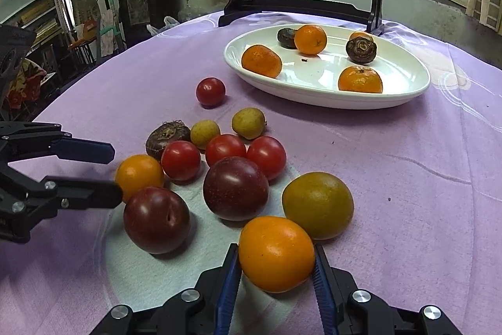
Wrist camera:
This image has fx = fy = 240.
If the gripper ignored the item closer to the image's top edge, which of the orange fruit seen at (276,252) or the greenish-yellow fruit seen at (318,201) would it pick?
the orange fruit
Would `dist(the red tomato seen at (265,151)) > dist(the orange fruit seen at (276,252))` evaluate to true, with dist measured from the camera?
yes
